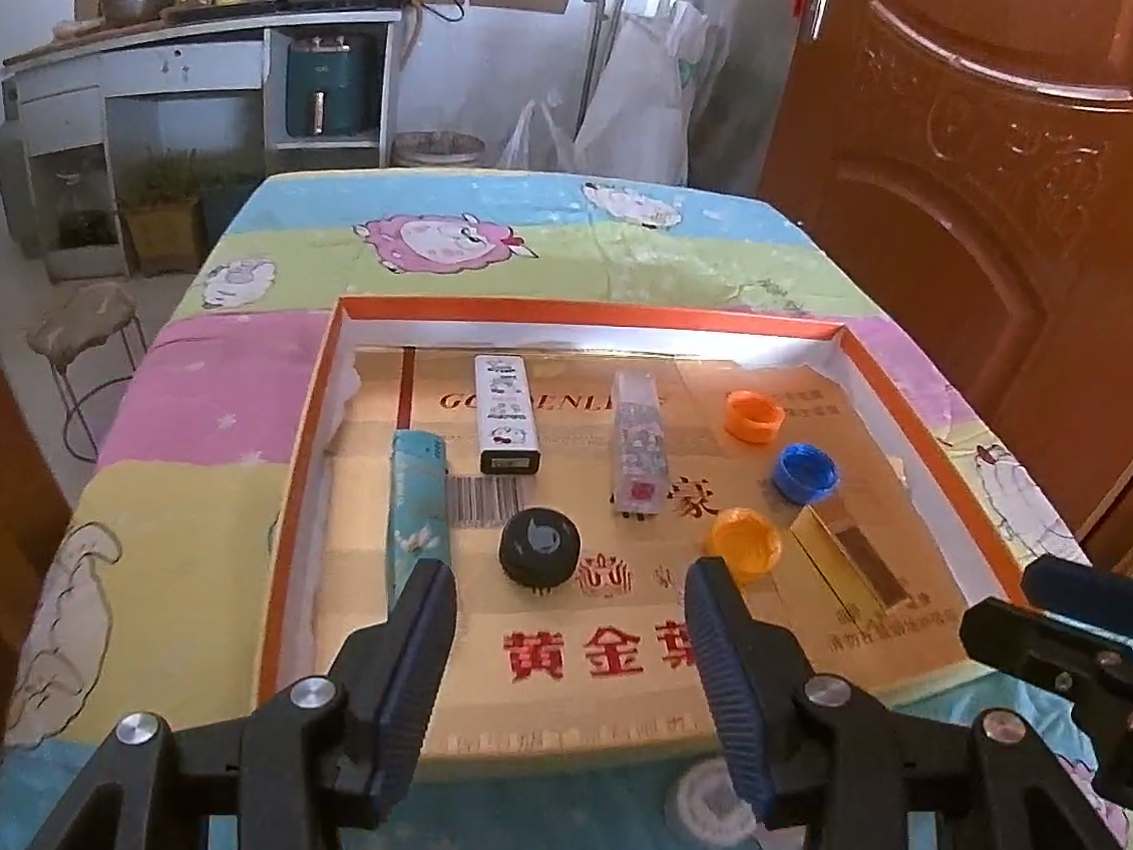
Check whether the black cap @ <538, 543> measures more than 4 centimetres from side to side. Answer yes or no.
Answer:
no
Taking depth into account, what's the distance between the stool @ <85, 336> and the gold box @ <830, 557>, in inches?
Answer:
That's roughly 47.4 inches.
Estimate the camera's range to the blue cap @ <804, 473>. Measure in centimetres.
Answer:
It's 28.1 centimetres away.
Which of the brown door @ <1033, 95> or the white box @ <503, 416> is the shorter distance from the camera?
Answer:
The white box is closer to the camera.
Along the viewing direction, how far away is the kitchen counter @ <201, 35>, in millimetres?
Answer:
I'd say 1122 millimetres.
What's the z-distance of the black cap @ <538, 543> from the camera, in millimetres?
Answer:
Roughly 221 millimetres.
